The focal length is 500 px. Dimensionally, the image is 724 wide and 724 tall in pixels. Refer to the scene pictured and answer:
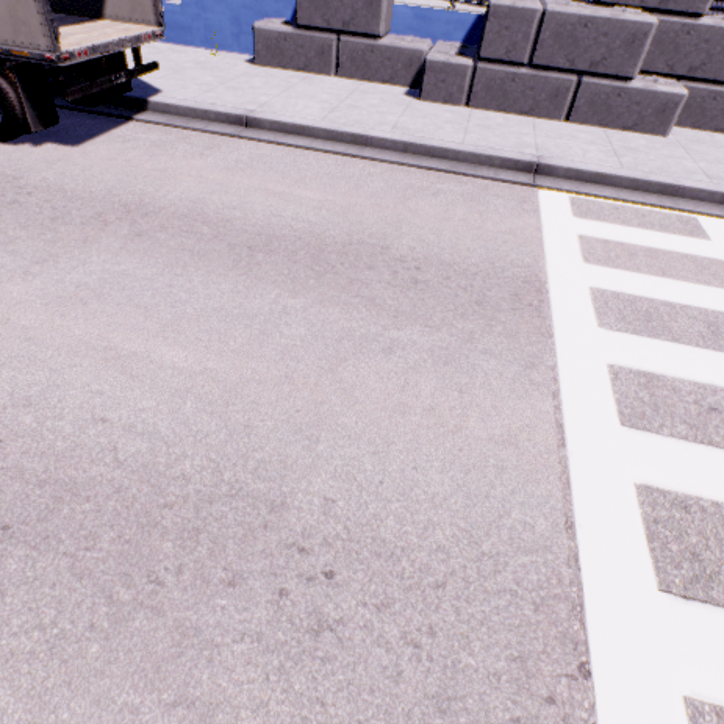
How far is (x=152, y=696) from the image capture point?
2.36 metres

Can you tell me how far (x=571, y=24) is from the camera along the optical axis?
365 inches

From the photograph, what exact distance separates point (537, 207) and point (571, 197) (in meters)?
0.83

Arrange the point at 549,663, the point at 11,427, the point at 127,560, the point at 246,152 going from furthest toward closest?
1. the point at 246,152
2. the point at 11,427
3. the point at 127,560
4. the point at 549,663

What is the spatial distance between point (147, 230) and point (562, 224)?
214 inches

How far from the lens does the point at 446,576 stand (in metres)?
2.98

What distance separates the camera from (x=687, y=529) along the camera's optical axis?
11.2ft

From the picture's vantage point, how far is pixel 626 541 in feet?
10.8

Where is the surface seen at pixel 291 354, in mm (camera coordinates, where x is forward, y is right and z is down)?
(4388, -623, -67)

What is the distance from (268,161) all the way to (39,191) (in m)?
3.21

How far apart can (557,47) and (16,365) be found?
33.9 ft

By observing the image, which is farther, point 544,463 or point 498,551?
point 544,463

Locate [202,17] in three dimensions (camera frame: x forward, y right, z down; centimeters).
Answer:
(1228, -392, -842)

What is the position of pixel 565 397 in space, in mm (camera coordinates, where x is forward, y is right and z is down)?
(4299, 1723, 308)

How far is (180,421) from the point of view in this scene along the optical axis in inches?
145

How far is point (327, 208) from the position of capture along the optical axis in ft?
22.1

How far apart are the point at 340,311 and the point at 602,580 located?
312 centimetres

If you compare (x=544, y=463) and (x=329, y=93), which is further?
(x=329, y=93)

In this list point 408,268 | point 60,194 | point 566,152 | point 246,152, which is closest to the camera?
point 408,268

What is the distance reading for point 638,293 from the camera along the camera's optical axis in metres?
5.79

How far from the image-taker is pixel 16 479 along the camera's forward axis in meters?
3.17

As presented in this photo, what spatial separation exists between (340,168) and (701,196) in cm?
565

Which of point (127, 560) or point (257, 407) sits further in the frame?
point (257, 407)
